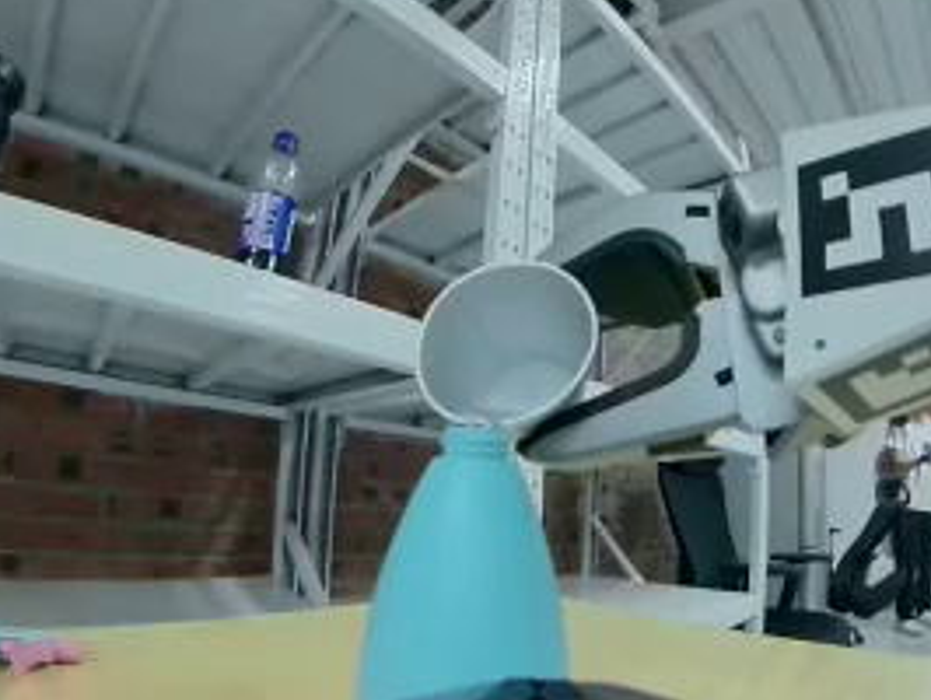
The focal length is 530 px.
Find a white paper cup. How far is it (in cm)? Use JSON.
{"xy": [512, 334], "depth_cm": 23.8}
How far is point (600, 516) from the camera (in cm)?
190.6
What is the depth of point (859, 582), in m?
2.57
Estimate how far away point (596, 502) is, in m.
1.74
